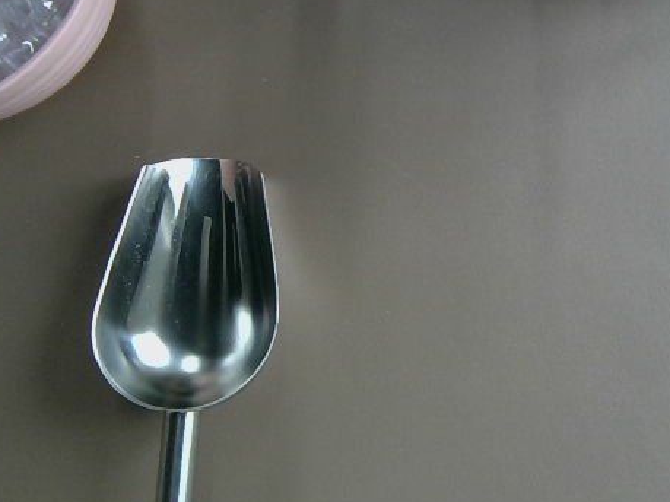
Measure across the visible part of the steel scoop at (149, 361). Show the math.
Actual size ≈ 8.2 cm
Edges: (90, 342), (239, 390)
Size in pixels = √((239 - 90)² + (390 - 342)²) = 157 px
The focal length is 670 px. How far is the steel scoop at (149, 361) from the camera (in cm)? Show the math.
Distance from the camera = focal length × actual size / size in pixels = 670 × 8.2 / 157 = 35.0 cm
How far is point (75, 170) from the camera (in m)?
0.405
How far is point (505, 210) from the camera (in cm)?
41.6
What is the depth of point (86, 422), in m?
0.391
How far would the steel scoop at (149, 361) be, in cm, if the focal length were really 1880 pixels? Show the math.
Distance from the camera = focal length × actual size / size in pixels = 1880 × 8.2 / 157 = 98.2 cm
